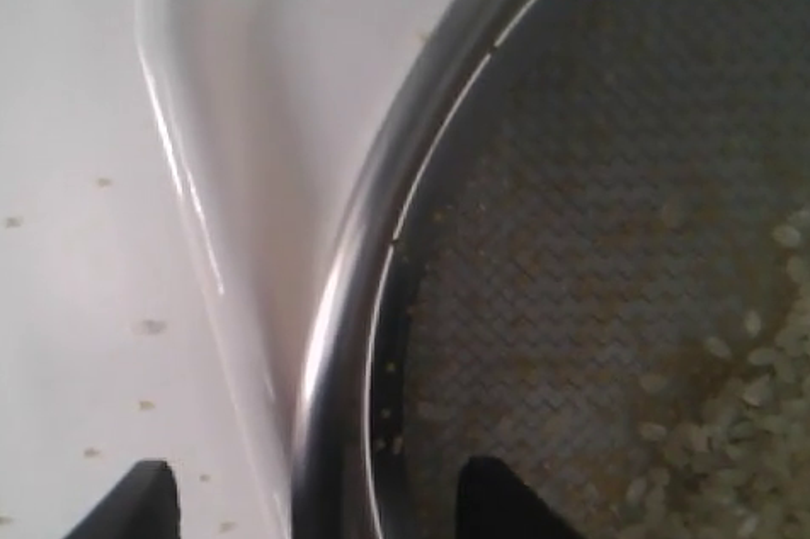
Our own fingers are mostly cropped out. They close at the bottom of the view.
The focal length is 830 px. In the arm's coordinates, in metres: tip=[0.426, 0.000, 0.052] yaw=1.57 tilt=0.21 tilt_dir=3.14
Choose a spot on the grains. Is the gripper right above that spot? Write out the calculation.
Grains: pixel (775, 439)
Going straight down, the gripper lands at: (314, 480)
Error right in the picture: about 0.075 m
Error up in the picture: about 0.007 m
Picture right, in the arm's axes = (cos(yaw), sin(yaw)) = (cos(1.57), sin(1.57)) = (0.001, 1.000)
Picture up, in the arm's axes = (-sin(yaw), cos(yaw)) = (-1.000, 0.001)
Move = error right * picture right + error up * picture up = 0.075 * (0.001, 1.000) + 0.007 * (-1.000, 0.001) = (-0.007, 0.075) m
Target = tip + move = (0.426, 0.000) + (-0.007, 0.075) = (0.419, 0.075) m
Distance to move = sqrt((-0.007)^2 + 0.075^2) = 0.075 m
Lined up (within 0.02 m)? 0.075 >= 0.02, so no
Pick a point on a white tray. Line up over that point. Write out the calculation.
White tray: pixel (213, 114)
Going straight down, the gripper lands at: (314, 480)
Error right in the picture: about -0.018 m
Error up in the picture: about 0.059 m
Picture right, in the arm's axes = (cos(yaw), sin(yaw)) = (cos(1.57), sin(1.57)) = (0.001, 1.000)
Picture up, in the arm's axes = (-sin(yaw), cos(yaw)) = (-1.000, 0.001)
Move = error right * picture right + error up * picture up = -0.018 * (0.001, 1.000) + 0.059 * (-1.000, 0.001) = (-0.059, -0.018) m
Target = tip + move = (0.426, 0.000) + (-0.059, -0.018) = (0.367, -0.018) m
Distance to move = sqrt((-0.059)^2 + (-0.018)^2) = 0.062 m
Lined up already (within 0.02 m)? 0.062 >= 0.02, so no
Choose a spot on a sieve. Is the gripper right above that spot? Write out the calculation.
Sieve: pixel (349, 368)
Going straight down, the gripper lands at: (314, 480)
Error right in the picture: about 0.005 m
Error up in the picture: about 0.018 m
Picture right, in the arm's axes = (cos(yaw), sin(yaw)) = (cos(1.57), sin(1.57)) = (0.001, 1.000)
Picture up, in the arm's axes = (-sin(yaw), cos(yaw)) = (-1.000, 0.001)
Move = error right * picture right + error up * picture up = 0.005 * (0.001, 1.000) + 0.018 * (-1.000, 0.001) = (-0.018, 0.005) m
Target = tip + move = (0.426, 0.000) + (-0.018, 0.005) = (0.408, 0.005) m
Distance to move = sqrt((-0.018)^2 + 0.005^2) = 0.019 m
Lined up (within 0.02 m)? 0.019 < 0.02, so yes
